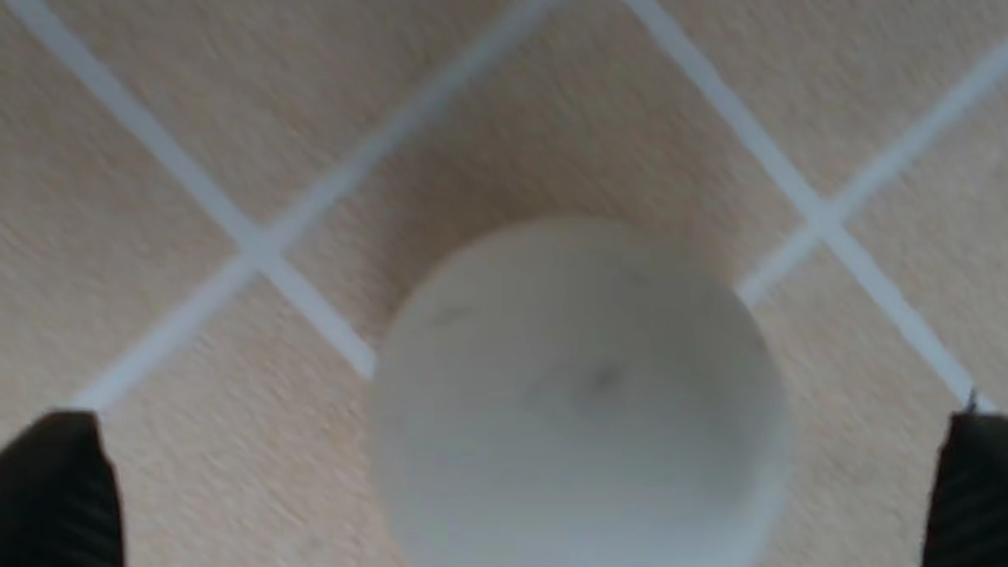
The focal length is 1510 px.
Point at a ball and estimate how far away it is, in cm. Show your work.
Location: (581, 433)
Endpoints: (369, 434), (791, 434)
Size in pixels = 791 - 369 = 422 px
Actual size ≈ 3.8 cm
Distance = focal length × actual size / size in pixels = 1510 × 3.8 / 422 = 13.6 cm
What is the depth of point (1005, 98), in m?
0.171
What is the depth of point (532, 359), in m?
0.130
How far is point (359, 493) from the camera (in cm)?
16.5
